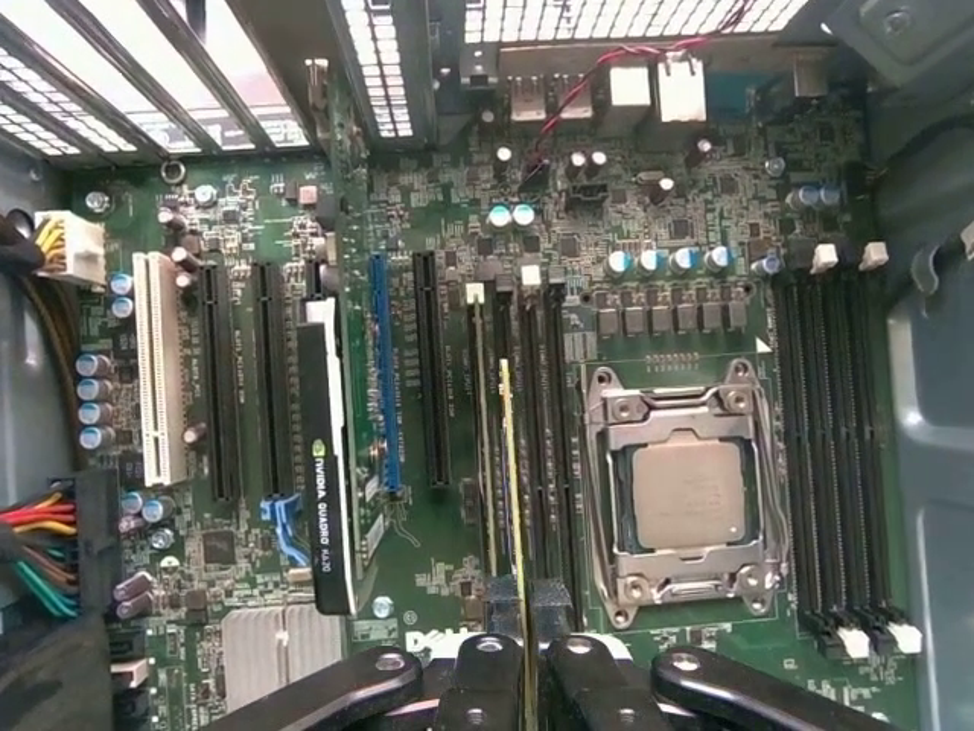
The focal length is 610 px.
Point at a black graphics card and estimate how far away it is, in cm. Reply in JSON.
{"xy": [327, 459], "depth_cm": 16.6}
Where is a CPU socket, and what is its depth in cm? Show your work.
Pixel: (688, 494)
Edge pixels: (673, 389), (693, 598)
Span in the image = √((693 - 673)² + (598 - 389)²) = 210 px
Actual span ≈ 8.2 cm
Depth = focal length × actual span / span in the image = 610 × 8.2 / 210 = 23.8 cm
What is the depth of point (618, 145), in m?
0.242
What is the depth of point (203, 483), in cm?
23.3
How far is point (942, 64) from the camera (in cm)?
18.6
